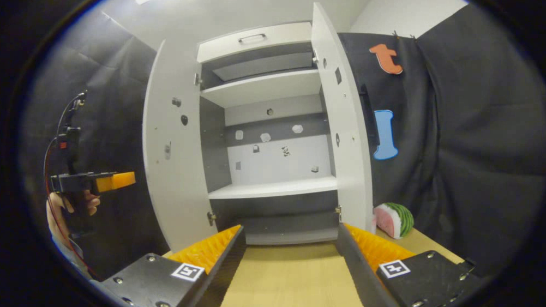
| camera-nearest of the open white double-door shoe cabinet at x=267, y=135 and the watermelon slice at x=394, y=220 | the watermelon slice |
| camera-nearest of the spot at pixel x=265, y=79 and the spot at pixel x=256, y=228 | the spot at pixel x=265, y=79 |
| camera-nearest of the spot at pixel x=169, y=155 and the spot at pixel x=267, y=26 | the spot at pixel x=169, y=155 |
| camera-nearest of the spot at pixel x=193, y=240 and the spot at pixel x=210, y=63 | the spot at pixel x=193, y=240 |
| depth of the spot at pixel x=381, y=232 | 650 mm |
